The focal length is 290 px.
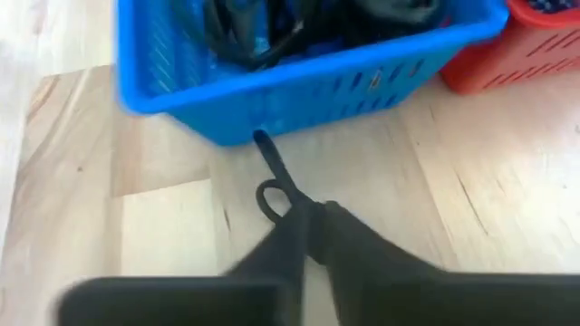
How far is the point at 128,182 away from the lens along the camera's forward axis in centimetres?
13.4

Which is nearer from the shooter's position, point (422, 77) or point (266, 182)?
point (422, 77)

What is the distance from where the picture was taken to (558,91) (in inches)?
5.32

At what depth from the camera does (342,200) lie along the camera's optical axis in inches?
4.88

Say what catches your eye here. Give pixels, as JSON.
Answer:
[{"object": "black USB cable", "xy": [275, 185]}]

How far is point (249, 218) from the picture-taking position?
124mm

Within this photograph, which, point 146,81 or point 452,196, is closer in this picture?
point 146,81

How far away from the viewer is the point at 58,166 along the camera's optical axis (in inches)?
5.49

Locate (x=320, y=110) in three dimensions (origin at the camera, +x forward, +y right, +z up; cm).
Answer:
(11.6, 1.3, 2.1)

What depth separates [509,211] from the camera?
0.118m

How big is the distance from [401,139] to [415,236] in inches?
1.67

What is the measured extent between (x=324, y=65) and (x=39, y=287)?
143 mm

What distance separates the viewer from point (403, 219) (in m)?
0.119

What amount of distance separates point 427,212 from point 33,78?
0.693 ft

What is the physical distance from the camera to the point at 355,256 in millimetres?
70

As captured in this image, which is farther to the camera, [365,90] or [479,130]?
[479,130]

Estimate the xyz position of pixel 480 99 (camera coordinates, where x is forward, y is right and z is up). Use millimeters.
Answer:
(136, 90, 31)
